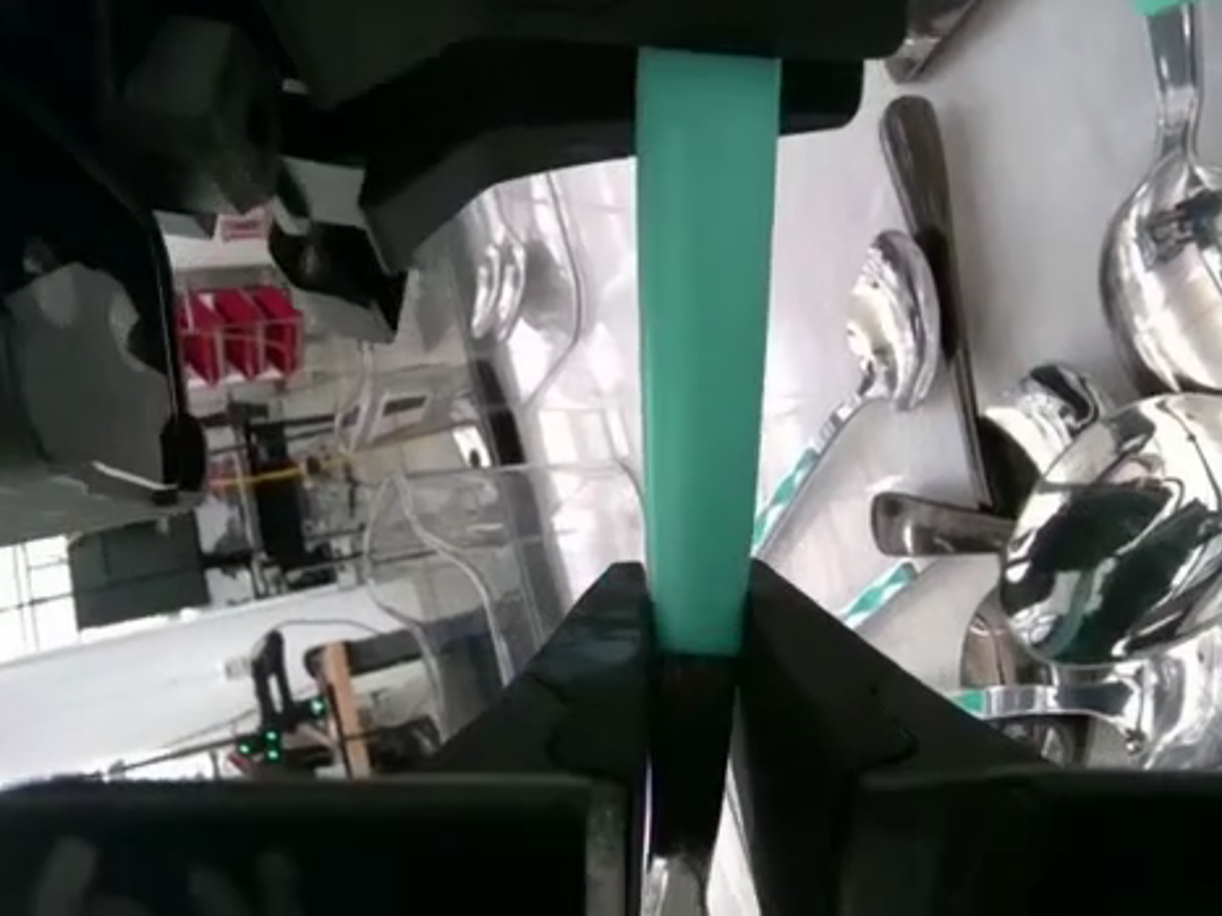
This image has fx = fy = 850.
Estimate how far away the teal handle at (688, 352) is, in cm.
9.7
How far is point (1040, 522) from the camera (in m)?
0.158
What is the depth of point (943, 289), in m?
0.203
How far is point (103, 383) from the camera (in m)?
0.107
